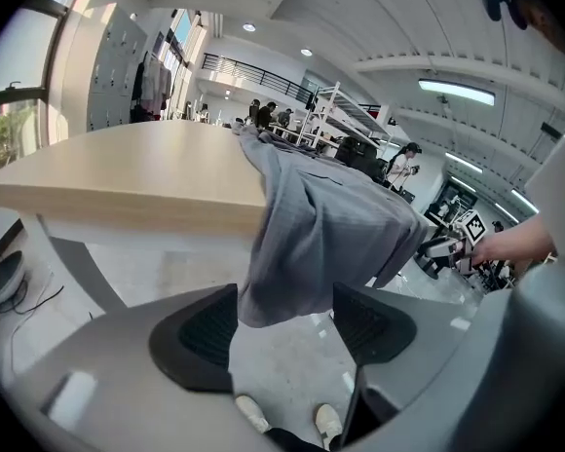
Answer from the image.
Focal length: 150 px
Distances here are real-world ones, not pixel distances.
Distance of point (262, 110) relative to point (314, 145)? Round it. around 1.8 m
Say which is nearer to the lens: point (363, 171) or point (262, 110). point (363, 171)
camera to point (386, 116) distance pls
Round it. around 2.7 m
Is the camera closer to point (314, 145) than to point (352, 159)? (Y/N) N
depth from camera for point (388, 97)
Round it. around 2.4 m
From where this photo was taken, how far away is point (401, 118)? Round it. around 2.8 m
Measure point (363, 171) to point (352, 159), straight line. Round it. around 0.3 m
